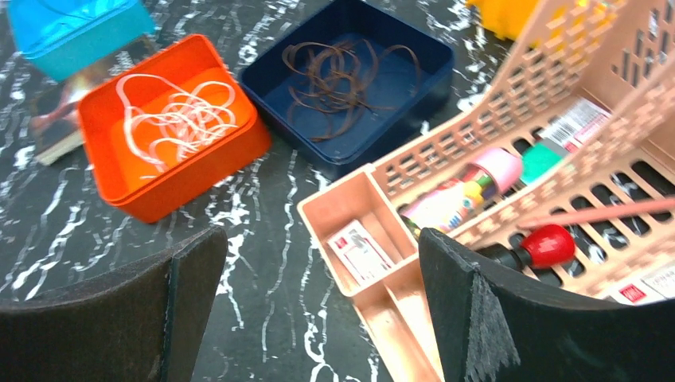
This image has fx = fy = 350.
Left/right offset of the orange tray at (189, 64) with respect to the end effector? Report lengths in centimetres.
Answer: left 19.2
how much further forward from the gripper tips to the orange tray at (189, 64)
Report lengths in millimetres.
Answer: 359
